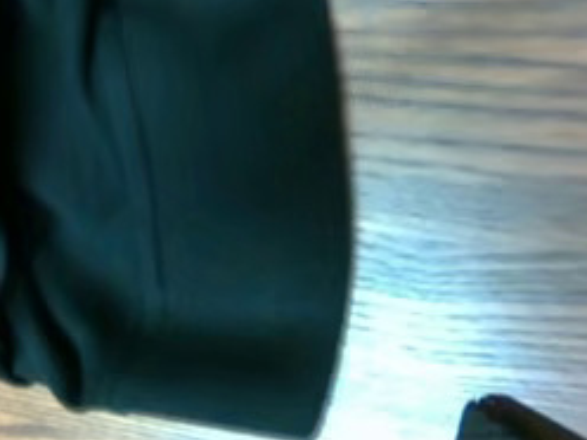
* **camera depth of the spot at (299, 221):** 22.6 cm
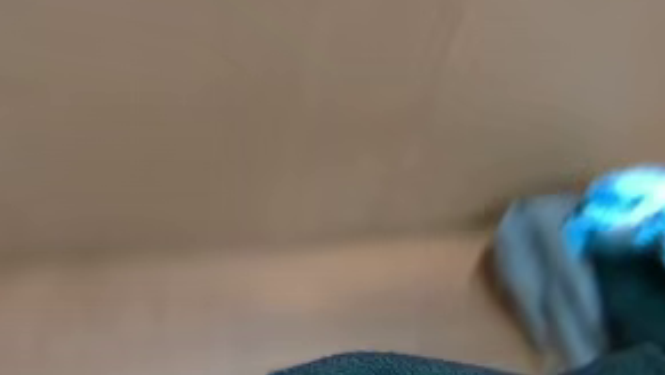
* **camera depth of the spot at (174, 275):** 79.1 cm
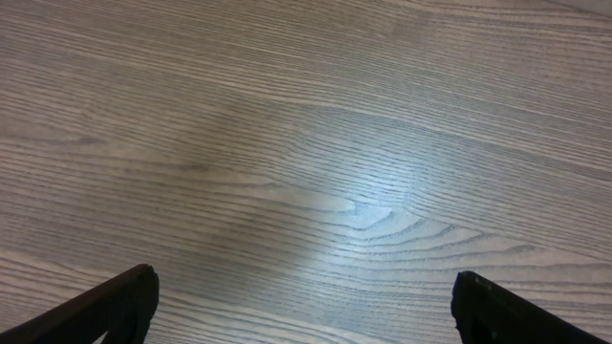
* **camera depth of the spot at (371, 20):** 31.8 cm
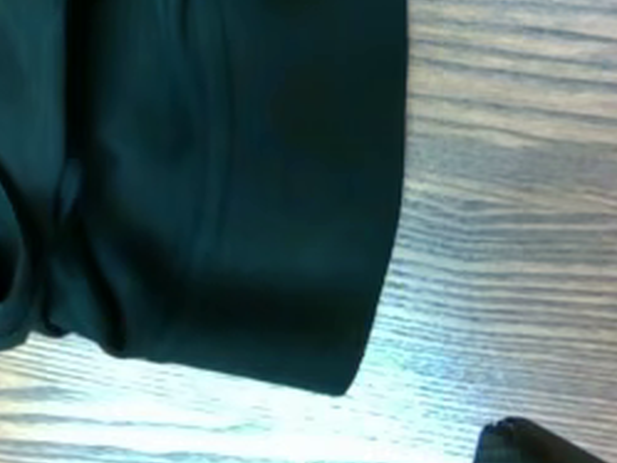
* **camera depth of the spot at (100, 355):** 28.8 cm
